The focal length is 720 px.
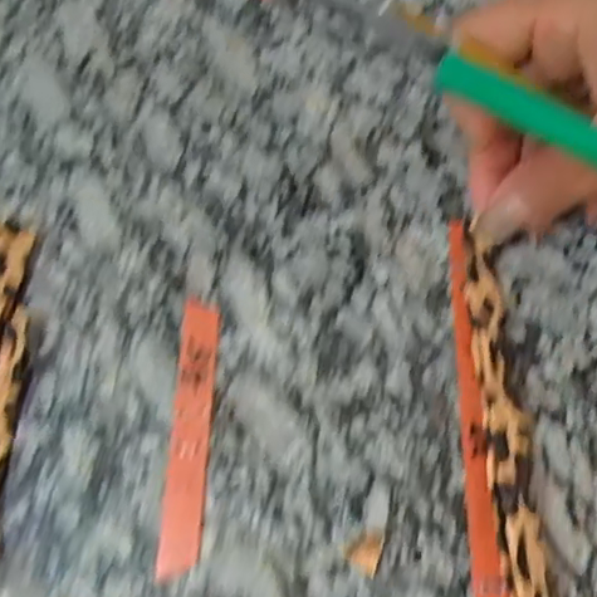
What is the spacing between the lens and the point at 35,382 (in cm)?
23.6

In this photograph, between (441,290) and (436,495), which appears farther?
(441,290)

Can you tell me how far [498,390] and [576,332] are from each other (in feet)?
0.140

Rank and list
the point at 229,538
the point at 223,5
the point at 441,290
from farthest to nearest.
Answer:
the point at 223,5, the point at 441,290, the point at 229,538

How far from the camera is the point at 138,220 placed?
26.2 centimetres

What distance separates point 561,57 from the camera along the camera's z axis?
21.5 cm

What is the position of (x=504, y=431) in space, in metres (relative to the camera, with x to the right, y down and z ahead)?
(0.063, 0.041, 0.217)

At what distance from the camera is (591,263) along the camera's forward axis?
0.255 m

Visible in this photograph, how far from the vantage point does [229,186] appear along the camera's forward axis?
0.877 ft

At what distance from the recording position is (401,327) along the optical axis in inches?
9.62

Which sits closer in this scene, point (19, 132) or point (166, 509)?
point (166, 509)

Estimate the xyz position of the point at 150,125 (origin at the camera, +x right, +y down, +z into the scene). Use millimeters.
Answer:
(-57, -67, 279)

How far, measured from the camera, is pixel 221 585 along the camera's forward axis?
0.210 meters

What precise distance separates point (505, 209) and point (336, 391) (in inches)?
3.31

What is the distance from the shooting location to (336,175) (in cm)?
26.9

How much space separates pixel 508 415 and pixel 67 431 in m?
0.137

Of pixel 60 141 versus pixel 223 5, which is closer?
pixel 60 141

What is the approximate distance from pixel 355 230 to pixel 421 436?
0.258ft

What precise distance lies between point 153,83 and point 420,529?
0.644ft

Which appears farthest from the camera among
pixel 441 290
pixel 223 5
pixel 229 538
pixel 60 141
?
pixel 223 5

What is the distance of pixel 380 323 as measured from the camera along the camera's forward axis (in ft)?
0.805

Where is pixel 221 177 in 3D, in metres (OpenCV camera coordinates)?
(-0.028, -0.045, 0.269)

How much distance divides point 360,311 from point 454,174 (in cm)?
6.8
